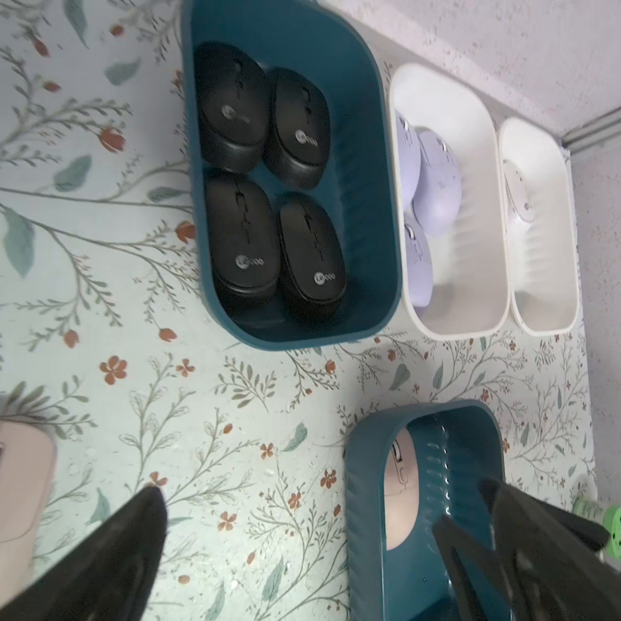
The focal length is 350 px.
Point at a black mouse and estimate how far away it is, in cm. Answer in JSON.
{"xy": [232, 87], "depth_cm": 26.7}
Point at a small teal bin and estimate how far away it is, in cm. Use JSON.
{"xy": [287, 33], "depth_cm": 28.5}
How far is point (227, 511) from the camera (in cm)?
26.5
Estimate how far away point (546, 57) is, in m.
0.498
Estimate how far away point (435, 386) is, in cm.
39.0
